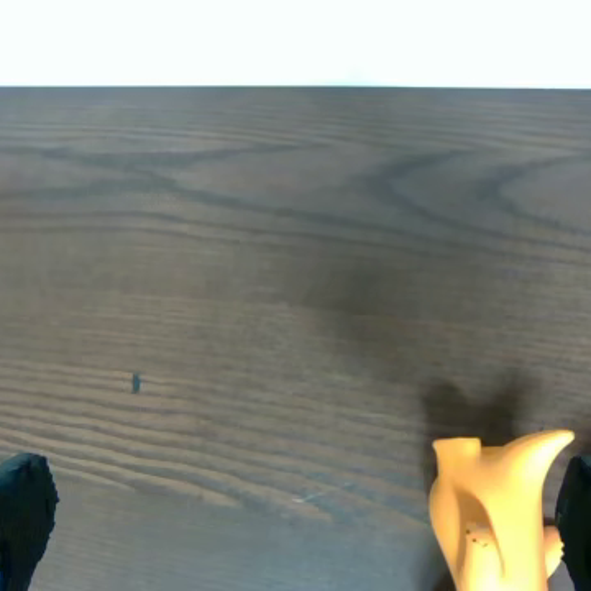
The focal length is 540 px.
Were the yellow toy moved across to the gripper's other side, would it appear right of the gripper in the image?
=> no
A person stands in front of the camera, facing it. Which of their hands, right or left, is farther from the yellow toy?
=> right
